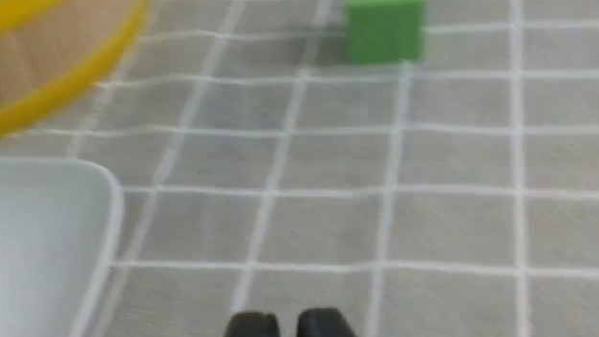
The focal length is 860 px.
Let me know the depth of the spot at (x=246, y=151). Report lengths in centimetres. The camera is separated from the spot at (x=246, y=151) by 37.5 centimetres.
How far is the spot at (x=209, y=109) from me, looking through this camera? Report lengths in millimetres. The camera sees the spot at (x=209, y=109) at a depth of 402 millimetres.
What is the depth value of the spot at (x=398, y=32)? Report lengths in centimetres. Along the camera's viewing axis, the spot at (x=398, y=32) is 40.0 centimetres out.
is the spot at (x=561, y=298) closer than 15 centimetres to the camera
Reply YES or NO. NO
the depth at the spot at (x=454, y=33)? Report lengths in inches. The camera sees the spot at (x=454, y=33) at a depth of 16.6 inches.
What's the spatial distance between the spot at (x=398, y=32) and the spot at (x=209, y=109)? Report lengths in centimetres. The spot at (x=398, y=32) and the spot at (x=209, y=109) are 9.4 centimetres apart.
